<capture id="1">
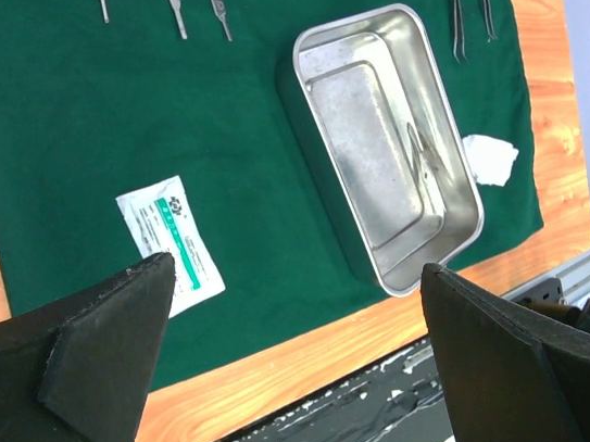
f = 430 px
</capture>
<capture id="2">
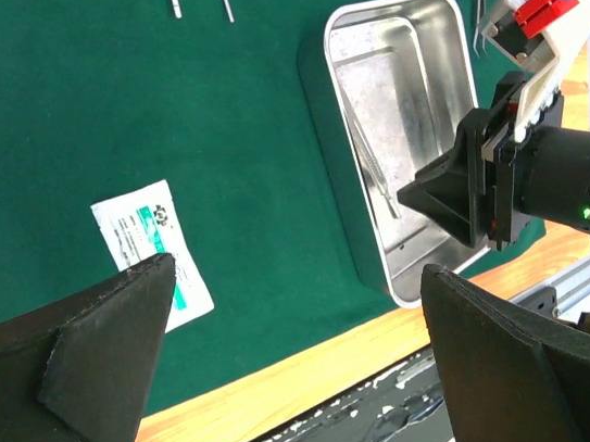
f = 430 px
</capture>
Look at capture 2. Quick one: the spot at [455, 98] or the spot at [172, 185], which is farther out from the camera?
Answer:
That would be the spot at [455, 98].
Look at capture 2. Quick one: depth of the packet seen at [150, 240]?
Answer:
I'd estimate 266 millimeters.
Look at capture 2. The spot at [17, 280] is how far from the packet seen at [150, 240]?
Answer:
My estimate is 73 millimeters.
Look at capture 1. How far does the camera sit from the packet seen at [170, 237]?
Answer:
307 millimeters.
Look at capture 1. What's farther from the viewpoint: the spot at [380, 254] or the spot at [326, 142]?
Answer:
I'd go with the spot at [380, 254].
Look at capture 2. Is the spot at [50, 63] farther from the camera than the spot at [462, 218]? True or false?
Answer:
false
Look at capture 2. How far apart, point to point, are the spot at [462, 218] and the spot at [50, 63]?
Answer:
Approximately 277 millimeters.
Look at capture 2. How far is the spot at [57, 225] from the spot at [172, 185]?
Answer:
Roughly 70 millimeters in a straight line.
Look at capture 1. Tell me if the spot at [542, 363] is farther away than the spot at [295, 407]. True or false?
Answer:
false
